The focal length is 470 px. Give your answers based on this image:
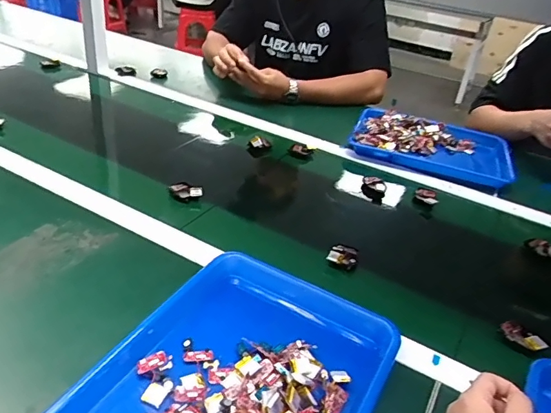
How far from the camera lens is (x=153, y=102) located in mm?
1113

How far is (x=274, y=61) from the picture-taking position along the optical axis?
1190 mm

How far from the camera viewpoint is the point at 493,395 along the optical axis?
429 millimetres

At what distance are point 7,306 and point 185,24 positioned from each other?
2.218 m

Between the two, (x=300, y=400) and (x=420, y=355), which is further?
(x=420, y=355)

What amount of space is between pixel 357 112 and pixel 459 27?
1.569 feet

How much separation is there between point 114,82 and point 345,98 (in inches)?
21.91

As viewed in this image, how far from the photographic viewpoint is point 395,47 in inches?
61.67

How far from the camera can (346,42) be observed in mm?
1028

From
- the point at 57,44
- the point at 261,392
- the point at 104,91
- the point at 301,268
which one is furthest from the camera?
the point at 57,44

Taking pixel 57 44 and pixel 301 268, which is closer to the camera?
pixel 301 268

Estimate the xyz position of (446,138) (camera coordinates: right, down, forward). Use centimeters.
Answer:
(31.3, -12.4, 86.1)

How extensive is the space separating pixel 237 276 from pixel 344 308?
0.453ft

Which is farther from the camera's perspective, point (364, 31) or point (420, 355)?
point (364, 31)

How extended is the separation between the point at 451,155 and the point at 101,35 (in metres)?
0.804

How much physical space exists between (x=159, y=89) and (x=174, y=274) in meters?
0.605

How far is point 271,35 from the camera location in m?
1.163

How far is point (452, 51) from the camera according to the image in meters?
1.391

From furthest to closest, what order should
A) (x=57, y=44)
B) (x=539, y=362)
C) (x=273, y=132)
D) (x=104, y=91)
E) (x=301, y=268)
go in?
(x=57, y=44) > (x=104, y=91) > (x=273, y=132) > (x=301, y=268) > (x=539, y=362)

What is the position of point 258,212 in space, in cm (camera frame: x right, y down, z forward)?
(-5.0, 1.8, 138.1)

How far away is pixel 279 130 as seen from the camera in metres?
0.927

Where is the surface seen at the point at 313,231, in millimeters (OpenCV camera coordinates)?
(109, 72, 1361)

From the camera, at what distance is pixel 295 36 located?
1099mm
